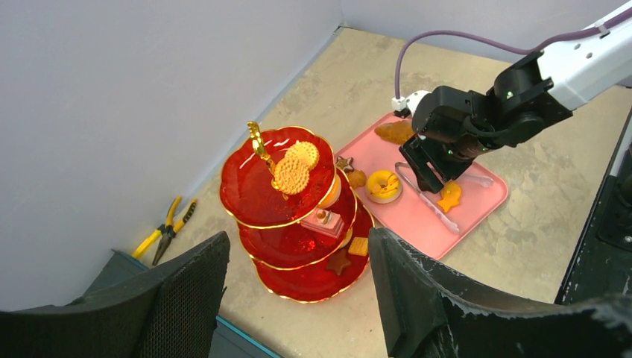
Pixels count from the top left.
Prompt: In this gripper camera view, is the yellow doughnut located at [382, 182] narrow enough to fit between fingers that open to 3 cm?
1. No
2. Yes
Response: 1

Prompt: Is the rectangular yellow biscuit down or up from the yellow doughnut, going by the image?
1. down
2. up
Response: 1

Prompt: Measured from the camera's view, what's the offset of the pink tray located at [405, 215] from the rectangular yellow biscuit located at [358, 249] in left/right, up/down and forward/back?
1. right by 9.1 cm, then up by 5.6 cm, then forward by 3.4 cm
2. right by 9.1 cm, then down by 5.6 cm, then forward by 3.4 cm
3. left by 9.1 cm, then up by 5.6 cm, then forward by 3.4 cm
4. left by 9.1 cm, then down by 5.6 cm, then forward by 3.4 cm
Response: 1

